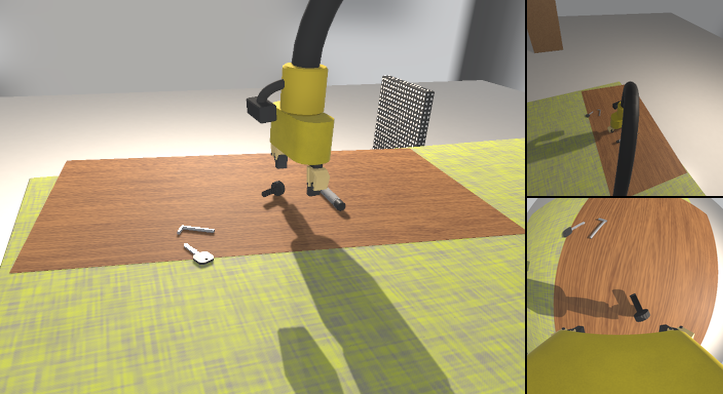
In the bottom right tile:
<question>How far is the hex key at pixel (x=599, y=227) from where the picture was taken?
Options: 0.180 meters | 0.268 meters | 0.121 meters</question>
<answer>0.121 meters</answer>
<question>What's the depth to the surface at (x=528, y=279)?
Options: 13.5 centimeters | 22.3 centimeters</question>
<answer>13.5 centimeters</answer>
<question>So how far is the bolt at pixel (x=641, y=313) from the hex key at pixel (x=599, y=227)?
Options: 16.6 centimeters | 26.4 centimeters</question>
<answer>16.6 centimeters</answer>
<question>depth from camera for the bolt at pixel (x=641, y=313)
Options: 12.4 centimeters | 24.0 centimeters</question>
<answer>12.4 centimeters</answer>
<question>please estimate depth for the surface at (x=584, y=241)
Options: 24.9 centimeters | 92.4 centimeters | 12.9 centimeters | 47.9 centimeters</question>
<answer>12.9 centimeters</answer>
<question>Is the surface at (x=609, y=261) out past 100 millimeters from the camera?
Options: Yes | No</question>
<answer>Yes</answer>
